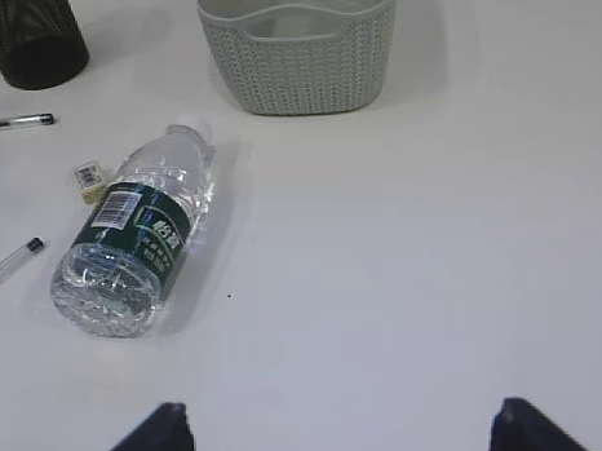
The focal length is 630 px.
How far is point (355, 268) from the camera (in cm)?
42.6
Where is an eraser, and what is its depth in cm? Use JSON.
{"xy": [88, 176], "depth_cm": 48.4}
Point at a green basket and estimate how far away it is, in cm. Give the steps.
Location: (295, 52)
Opposite edges: (212, 58), (388, 58)
Span in pixels = 388 - 212 = 176 px
Real span ≈ 13.8 cm
Depth = focal length · real span / span in pixels = 630 · 13.8 / 176 = 49.4 cm
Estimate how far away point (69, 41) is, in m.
0.576
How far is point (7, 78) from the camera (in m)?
0.582
